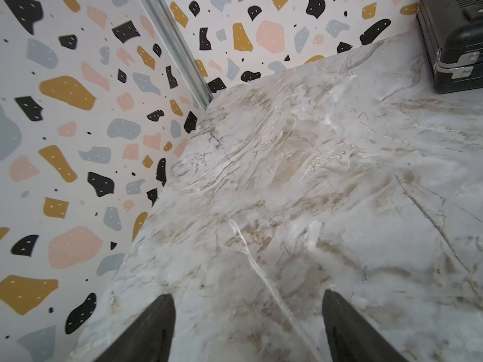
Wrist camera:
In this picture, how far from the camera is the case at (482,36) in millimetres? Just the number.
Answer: 185
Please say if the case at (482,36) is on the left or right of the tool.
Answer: right
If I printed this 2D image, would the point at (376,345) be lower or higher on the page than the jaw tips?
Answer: lower
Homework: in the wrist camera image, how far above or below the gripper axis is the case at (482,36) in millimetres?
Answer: up by 118
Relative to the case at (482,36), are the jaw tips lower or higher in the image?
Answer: lower
